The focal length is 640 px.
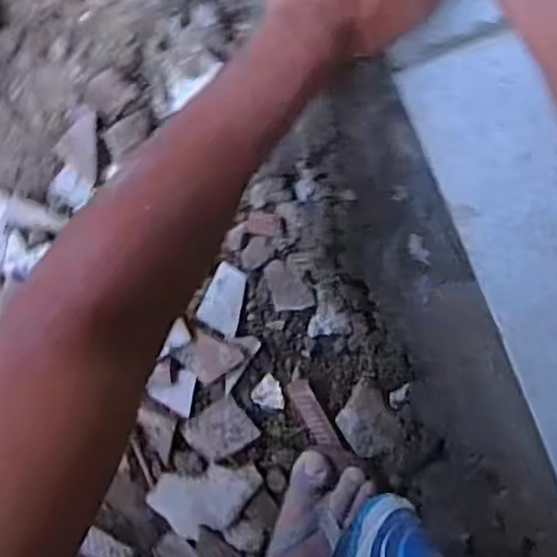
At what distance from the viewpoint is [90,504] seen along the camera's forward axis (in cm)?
29.1

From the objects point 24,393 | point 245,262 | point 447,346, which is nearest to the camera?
point 24,393

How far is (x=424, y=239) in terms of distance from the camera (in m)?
0.48

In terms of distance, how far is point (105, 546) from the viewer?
0.65m

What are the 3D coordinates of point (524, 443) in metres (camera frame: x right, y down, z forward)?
(0.188, 0.125, 0.508)

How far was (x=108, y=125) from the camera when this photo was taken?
0.56 m

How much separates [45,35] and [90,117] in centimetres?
8.1

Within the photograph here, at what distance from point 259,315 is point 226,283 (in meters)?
0.04

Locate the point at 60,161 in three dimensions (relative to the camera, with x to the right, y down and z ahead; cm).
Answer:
(-20.0, -10.8, 57.4)

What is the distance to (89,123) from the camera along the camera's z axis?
1.828ft

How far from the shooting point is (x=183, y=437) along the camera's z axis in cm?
62.5

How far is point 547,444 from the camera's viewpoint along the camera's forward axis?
501mm

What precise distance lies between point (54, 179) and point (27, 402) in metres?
0.35

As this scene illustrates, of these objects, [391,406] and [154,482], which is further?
[154,482]

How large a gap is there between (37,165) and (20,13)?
134 mm

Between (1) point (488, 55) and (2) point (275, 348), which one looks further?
(2) point (275, 348)

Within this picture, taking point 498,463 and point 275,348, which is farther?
point 275,348

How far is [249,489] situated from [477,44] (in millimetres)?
439

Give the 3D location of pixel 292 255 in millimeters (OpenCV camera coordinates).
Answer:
(12, -21, 566)

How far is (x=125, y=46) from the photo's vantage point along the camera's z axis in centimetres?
54.7

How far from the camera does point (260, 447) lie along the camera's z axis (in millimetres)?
621

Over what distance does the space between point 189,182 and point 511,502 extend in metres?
0.38

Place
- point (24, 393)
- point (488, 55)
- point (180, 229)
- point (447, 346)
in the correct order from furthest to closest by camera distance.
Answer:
point (447, 346)
point (488, 55)
point (180, 229)
point (24, 393)
